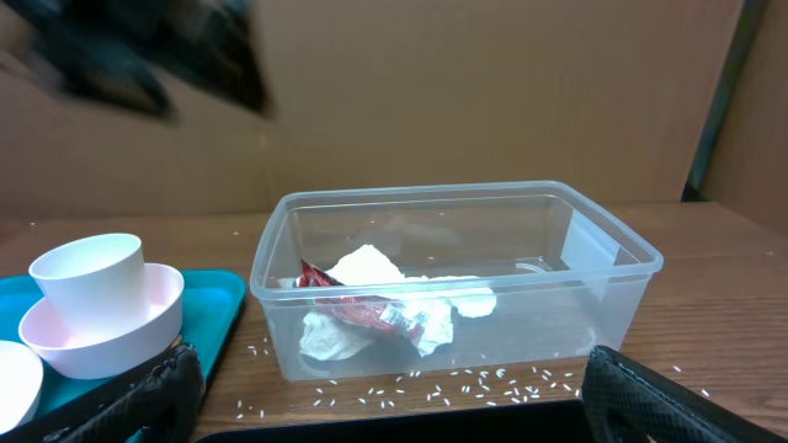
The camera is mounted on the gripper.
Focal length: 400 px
### Along the line the hand is pointing, how far ahead of the fingertips does the red wrapper at (356, 307) lie (centimetres)? Number only.
16.5

### So if I just push forward from here, do I pass within 4.4 cm of the red wrapper at (356, 307)?
No.

